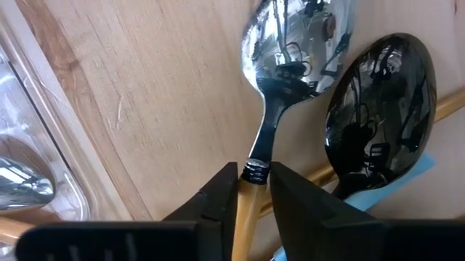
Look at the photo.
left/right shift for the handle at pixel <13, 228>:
Left 13.9 centimeters.
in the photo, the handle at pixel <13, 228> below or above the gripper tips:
Below.
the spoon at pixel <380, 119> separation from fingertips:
5.8 centimeters.
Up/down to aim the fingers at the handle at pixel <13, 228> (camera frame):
Down.
